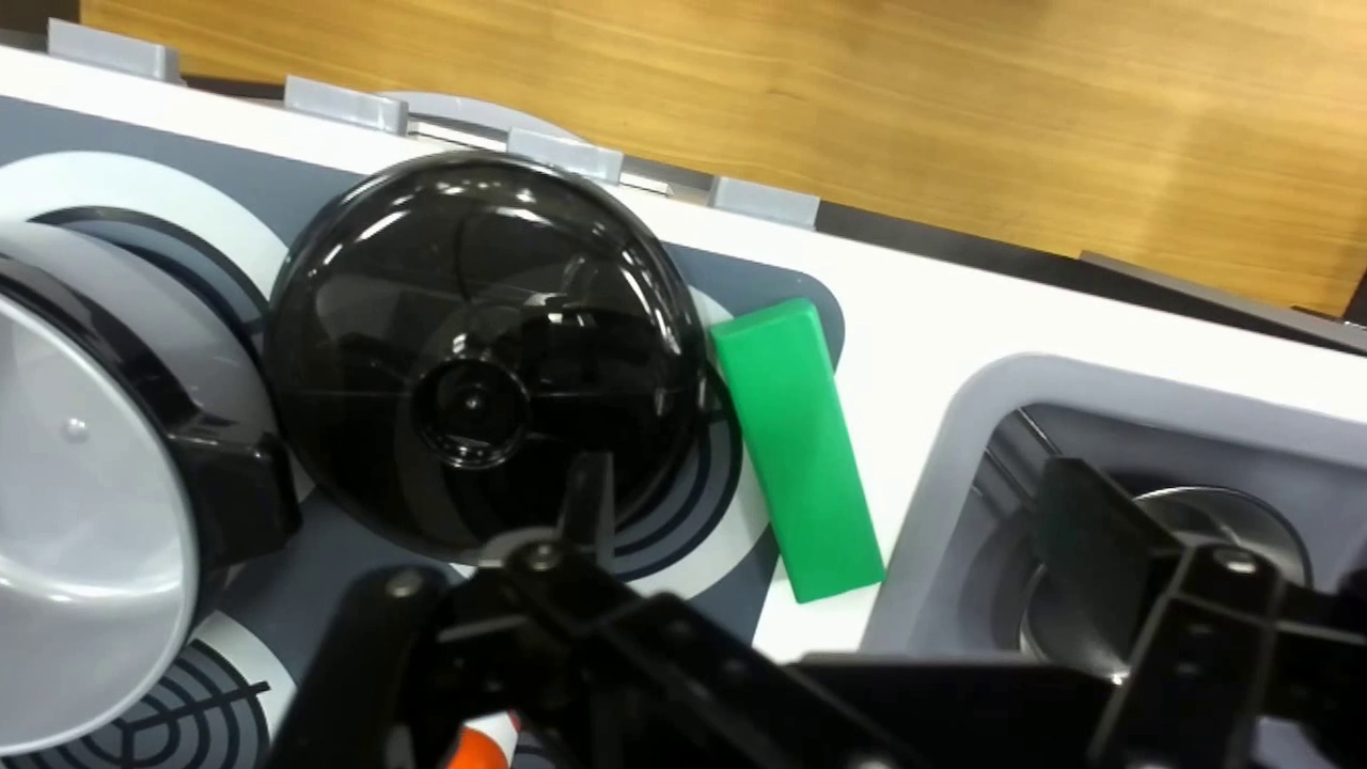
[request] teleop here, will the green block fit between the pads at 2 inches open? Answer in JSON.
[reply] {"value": true}
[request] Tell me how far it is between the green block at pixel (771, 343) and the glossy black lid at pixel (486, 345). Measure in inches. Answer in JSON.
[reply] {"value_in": 3.0}
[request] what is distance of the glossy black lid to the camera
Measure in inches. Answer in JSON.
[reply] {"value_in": 8.2}
